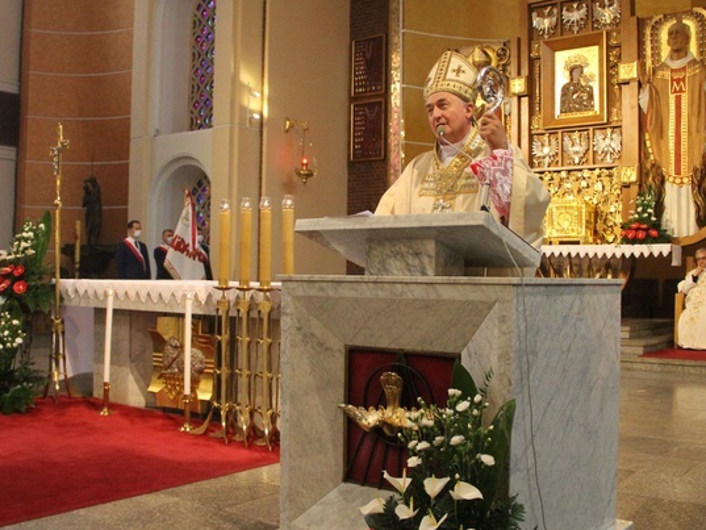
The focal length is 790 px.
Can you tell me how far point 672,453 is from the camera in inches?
174

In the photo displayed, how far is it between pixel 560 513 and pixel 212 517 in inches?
54.4

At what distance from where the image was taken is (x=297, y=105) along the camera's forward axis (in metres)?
11.9

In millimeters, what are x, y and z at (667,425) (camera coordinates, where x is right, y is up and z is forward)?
(2124, -1084, 5363)

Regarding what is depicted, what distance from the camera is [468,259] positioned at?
2832mm

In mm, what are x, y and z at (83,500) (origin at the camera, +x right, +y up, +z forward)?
(-1161, -1014, 3381)

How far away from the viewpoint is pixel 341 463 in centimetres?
272

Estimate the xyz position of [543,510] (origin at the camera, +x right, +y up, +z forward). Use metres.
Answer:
(0.59, -0.76, 2.44)

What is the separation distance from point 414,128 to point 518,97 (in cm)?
161

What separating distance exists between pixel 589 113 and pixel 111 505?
388 inches

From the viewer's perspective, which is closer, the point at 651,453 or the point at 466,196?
the point at 466,196

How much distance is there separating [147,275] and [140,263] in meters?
0.31

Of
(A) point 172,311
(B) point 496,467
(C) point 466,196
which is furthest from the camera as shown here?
(A) point 172,311

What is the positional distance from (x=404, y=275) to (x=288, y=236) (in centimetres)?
179

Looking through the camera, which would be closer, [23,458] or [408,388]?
[408,388]

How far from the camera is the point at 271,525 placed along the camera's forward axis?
303 cm

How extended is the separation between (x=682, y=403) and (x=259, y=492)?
4254 millimetres

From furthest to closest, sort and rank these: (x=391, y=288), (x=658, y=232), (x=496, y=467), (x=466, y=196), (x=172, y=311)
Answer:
(x=658, y=232)
(x=172, y=311)
(x=466, y=196)
(x=391, y=288)
(x=496, y=467)

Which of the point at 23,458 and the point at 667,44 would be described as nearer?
the point at 23,458

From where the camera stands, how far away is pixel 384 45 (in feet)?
40.8

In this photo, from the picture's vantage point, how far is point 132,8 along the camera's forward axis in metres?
14.0

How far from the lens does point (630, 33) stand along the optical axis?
11.1m

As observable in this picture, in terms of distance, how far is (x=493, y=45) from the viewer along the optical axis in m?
12.4
